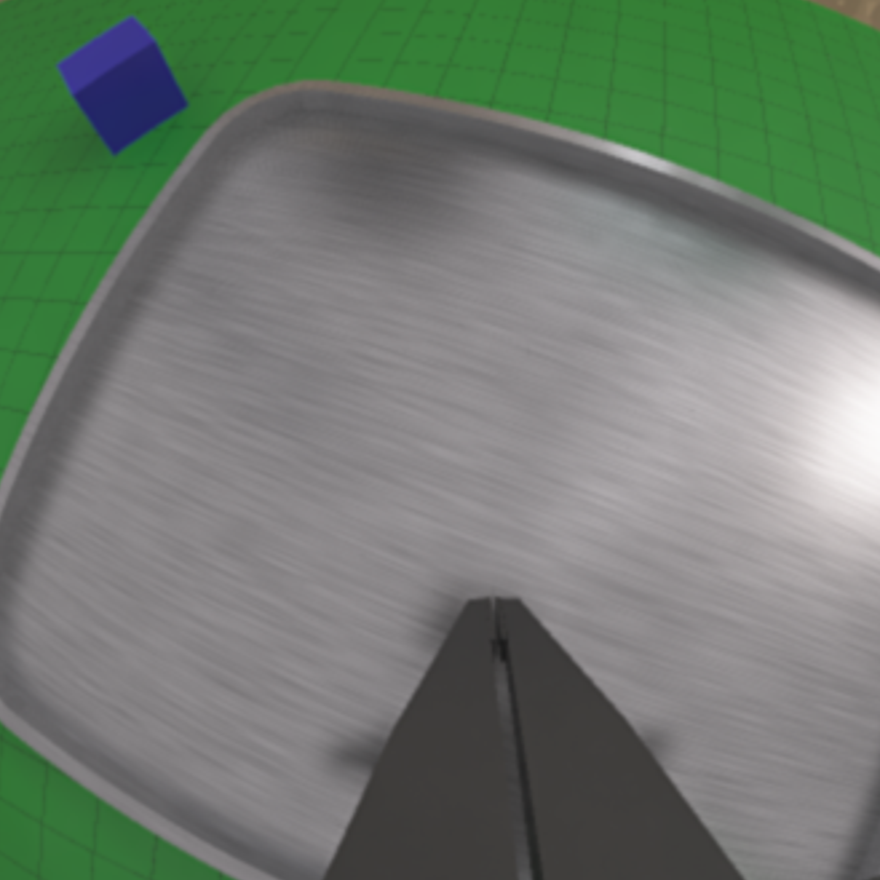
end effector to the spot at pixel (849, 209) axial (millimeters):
87
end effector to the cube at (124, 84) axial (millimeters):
108
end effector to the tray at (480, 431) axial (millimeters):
33
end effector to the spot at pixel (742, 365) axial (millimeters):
43
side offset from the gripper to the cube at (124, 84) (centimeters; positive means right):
-14.0
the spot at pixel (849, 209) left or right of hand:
right
